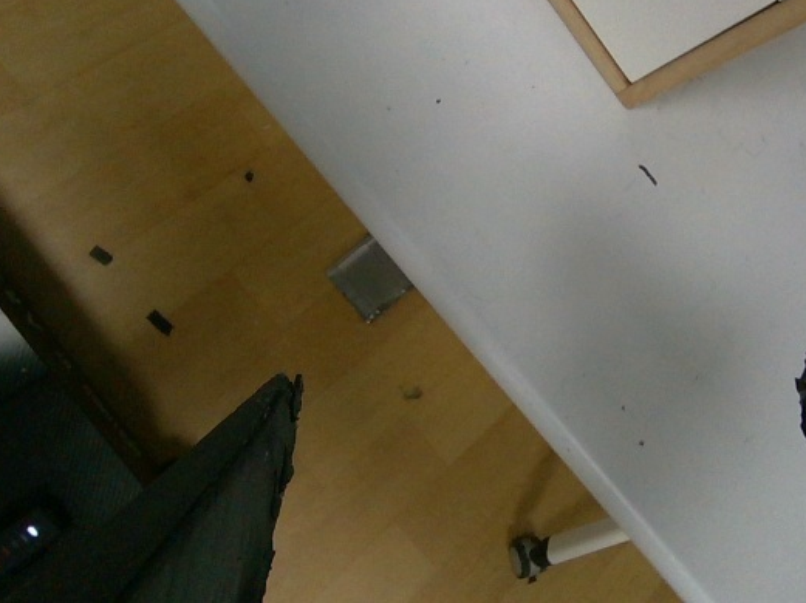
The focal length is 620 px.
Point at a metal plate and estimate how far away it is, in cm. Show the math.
Position in the image: (368, 280)
Endpoints: (348, 255), (390, 305)
Span in pixels = √((390 - 348)² + (305 - 255)²) = 65 px
Real span ≈ 10.7 cm
Depth = focal length · real span / span in pixels = 620 · 10.7 / 65 = 102.1 cm
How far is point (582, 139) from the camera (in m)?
0.34
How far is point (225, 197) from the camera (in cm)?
94.9
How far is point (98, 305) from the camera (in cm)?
87.0
